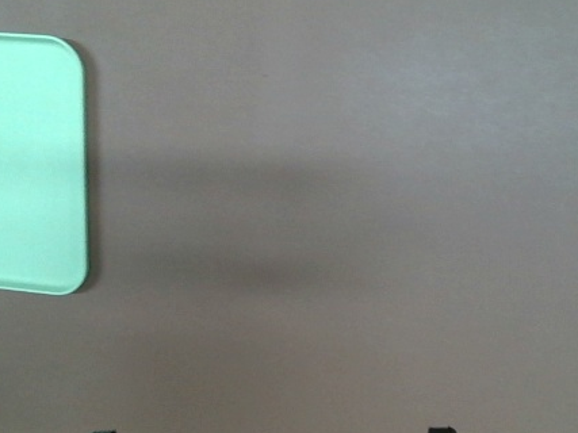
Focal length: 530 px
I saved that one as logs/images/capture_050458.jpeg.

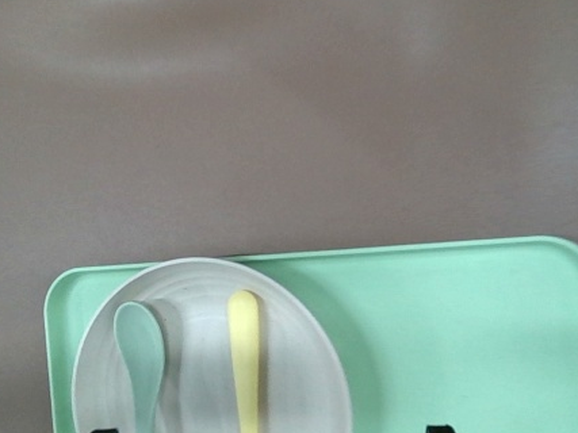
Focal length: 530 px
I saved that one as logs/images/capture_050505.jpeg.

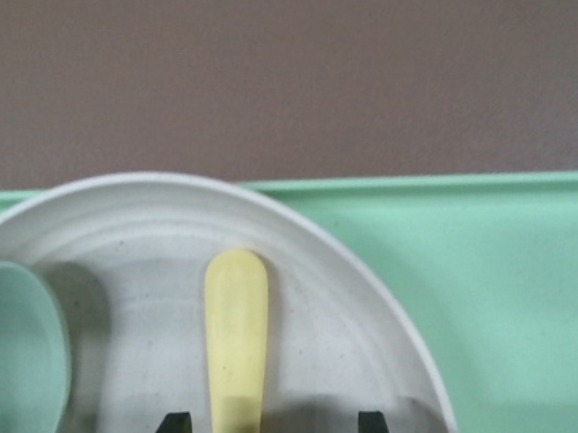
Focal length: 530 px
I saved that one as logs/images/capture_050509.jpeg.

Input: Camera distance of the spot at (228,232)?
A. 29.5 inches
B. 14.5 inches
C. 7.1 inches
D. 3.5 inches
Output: C
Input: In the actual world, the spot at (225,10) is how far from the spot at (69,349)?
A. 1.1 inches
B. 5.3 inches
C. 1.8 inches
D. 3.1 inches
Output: B
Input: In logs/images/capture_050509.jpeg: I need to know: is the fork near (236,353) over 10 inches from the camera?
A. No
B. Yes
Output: A
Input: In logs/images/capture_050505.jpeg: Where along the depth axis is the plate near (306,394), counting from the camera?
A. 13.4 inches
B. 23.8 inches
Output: A
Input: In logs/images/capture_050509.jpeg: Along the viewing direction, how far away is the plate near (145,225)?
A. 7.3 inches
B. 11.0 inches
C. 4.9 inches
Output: A
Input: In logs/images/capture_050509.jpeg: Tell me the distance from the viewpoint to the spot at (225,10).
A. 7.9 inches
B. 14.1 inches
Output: A
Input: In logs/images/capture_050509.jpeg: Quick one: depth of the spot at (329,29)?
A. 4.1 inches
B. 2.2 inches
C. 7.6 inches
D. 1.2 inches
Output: C
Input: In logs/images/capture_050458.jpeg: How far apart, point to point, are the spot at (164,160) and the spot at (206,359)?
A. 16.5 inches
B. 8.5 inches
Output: B
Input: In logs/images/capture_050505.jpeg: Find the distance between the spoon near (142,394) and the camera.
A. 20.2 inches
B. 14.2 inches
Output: B
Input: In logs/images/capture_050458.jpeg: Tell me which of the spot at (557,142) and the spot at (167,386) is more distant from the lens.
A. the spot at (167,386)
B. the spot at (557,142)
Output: A
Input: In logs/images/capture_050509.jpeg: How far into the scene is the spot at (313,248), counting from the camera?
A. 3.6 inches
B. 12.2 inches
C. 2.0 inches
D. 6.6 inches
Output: D
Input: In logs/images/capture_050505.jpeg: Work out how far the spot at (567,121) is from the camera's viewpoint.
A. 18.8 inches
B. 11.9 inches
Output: B
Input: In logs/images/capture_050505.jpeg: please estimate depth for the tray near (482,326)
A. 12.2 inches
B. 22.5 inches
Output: A
